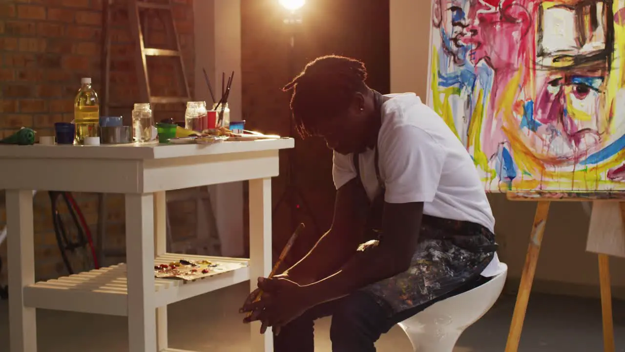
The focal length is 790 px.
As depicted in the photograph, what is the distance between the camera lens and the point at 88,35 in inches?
168

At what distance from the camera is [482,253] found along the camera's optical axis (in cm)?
194

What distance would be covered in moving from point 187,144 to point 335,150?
458 millimetres

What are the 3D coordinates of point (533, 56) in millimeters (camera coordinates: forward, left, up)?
(2748, -768, 414)

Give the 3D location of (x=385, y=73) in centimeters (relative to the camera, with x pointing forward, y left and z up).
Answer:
(426, -39, 55)

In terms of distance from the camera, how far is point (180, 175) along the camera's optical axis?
2184mm

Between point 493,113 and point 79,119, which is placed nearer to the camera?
point 79,119

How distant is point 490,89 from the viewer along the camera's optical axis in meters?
2.79

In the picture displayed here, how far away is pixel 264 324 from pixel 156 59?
3109 millimetres

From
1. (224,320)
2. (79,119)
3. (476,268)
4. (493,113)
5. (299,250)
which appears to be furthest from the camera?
(299,250)

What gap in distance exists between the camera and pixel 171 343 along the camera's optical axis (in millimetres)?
3143

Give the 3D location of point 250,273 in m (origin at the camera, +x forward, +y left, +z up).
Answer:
(2.58, 0.20, -0.32)

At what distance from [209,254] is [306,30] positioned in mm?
1397

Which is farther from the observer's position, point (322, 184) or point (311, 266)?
point (322, 184)

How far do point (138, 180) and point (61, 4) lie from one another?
2.45 metres

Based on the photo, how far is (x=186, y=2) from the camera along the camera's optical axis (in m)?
4.74

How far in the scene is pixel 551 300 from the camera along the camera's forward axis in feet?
12.3

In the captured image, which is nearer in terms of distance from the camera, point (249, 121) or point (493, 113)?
point (493, 113)

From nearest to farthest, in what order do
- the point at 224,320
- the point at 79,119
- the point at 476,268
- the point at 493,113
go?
the point at 476,268
the point at 79,119
the point at 493,113
the point at 224,320

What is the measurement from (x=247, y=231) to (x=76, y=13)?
63.5 inches

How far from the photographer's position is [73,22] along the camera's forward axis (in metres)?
4.20

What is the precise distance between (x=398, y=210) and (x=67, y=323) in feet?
7.27

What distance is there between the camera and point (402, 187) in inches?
69.3
